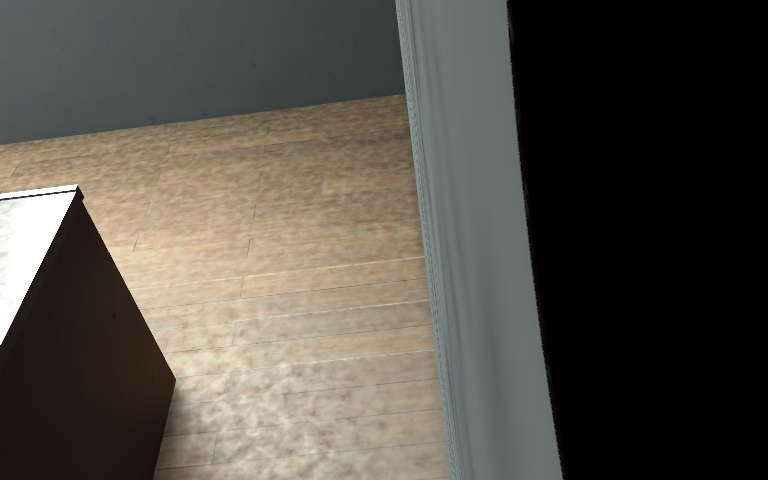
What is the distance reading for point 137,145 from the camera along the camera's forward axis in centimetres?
398.1

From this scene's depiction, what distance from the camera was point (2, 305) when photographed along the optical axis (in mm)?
1701

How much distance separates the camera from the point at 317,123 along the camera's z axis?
3920 millimetres

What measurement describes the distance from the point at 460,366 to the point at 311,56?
3949 mm

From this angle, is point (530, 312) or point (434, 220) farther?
point (434, 220)

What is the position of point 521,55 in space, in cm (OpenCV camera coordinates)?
(14.1, -19.0, 70.9)

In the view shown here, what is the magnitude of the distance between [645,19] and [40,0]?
3.963m

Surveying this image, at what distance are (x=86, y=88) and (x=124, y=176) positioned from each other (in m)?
0.632

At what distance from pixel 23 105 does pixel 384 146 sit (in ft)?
7.048

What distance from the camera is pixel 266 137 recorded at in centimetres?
387.5

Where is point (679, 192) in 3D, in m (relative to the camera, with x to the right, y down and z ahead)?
(0.139, -0.022, 0.325)

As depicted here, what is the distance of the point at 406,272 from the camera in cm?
293.2

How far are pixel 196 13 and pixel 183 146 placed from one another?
729mm

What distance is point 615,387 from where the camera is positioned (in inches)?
19.07

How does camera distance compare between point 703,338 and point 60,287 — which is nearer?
point 703,338

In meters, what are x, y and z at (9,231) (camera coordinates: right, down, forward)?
(-1.047, -0.024, 1.929)

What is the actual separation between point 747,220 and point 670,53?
0.316 ft

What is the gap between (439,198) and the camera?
3.68 inches

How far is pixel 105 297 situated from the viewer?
214.5 cm

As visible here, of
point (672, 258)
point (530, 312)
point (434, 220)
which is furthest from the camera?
point (672, 258)

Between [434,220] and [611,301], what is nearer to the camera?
[434,220]

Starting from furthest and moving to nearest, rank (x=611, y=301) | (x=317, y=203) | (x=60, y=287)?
1. (x=317, y=203)
2. (x=60, y=287)
3. (x=611, y=301)

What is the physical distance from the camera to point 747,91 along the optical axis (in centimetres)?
25.0
